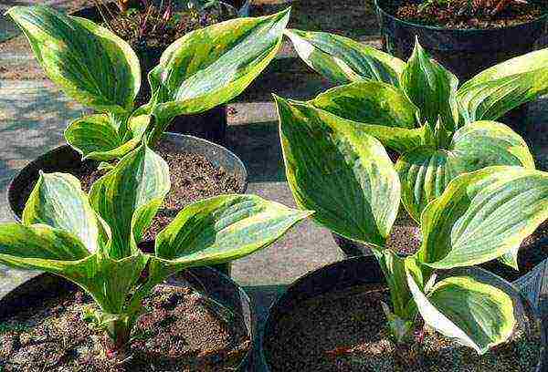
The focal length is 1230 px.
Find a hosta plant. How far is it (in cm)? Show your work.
Position in the image: (120, 74)
Endpoints: (51, 79), (273, 57)
Size in pixels = sqrt((273 - 51)**2 + (79 - 57)**2) = 223 px
Real size ~ 18.8 cm
Distance = focal length * real size / size in pixels = 1230 * 18.8 / 223 = 103.7 cm
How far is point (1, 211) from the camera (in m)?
1.25
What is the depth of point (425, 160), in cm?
94.1
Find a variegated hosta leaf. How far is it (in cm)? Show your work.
Position in the image: (224, 230)
Endpoints: (156, 248), (310, 211)
Size in pixels = sqrt((310 - 156)**2 + (248 - 211)**2) = 158 px
Real size ~ 11.0 cm
Distance = focal length * real size / size in pixels = 1230 * 11.0 / 158 = 85.6 cm
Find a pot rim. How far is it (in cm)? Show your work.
Position in the image: (68, 147)
Endpoints: (9, 181), (237, 156)
Size in pixels = sqrt((237 - 9)**2 + (181 - 156)**2) = 229 px
Real size ~ 20.3 cm
Distance = focal length * real size / size in pixels = 1230 * 20.3 / 229 = 109.0 cm
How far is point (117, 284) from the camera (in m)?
0.85
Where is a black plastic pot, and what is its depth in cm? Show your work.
Position in the image: (73, 160)
Endpoints: (13, 179), (241, 162)
Size in pixels = sqrt((241 - 13)**2 + (179 - 162)**2) = 229 px
Real size ~ 21.3 cm
Distance = focal length * real size / size in pixels = 1230 * 21.3 / 229 = 114.4 cm
